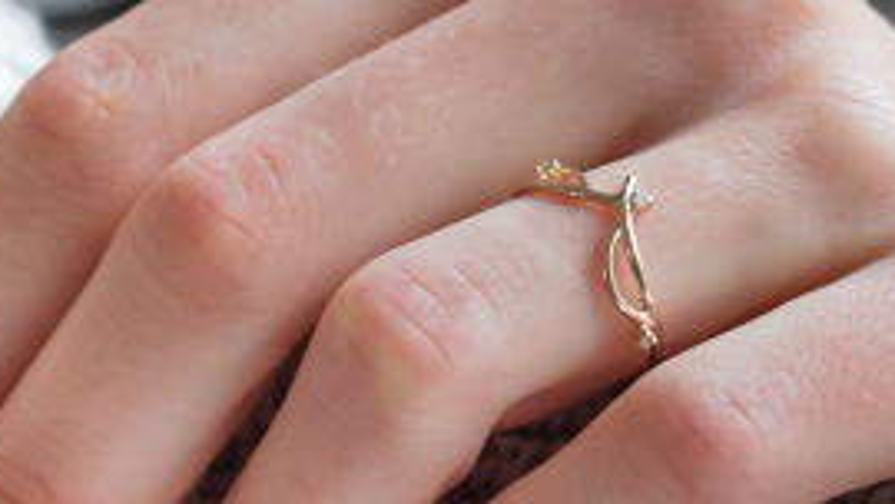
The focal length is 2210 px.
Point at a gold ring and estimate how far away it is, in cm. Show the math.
Pixel: (614, 237)
Endpoints: (558, 160), (661, 343)
Size in pixels = sqrt((661 - 558)**2 + (343 - 160)**2) = 210 px
Physical size ~ 1.7 cm
Depth = focal length * physical size / size in pixels = 2210 * 1.7 / 210 = 17.9 cm
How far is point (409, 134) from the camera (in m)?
0.180
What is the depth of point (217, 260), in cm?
17.2
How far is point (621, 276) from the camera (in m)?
0.177
